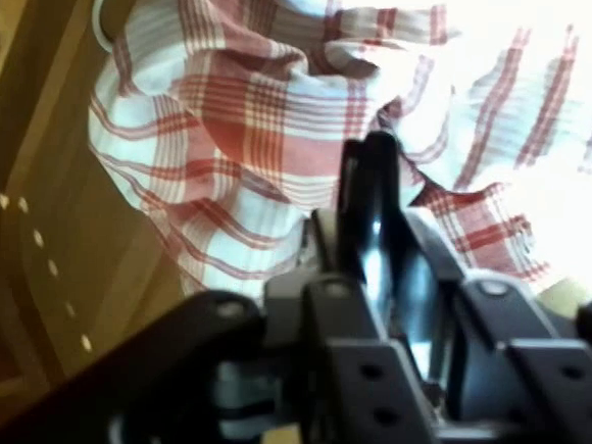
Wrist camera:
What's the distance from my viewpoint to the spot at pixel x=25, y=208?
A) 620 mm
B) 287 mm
A) 620 mm
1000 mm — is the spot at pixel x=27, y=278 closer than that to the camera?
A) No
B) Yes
B) Yes
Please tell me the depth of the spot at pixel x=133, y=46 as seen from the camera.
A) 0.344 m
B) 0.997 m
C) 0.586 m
A) 0.344 m
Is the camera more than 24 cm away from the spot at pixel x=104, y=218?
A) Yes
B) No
A) Yes
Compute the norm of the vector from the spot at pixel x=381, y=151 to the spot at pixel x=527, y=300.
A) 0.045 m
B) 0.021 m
A) 0.045 m
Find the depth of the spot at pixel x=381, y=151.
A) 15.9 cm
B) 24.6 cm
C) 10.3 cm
A) 15.9 cm
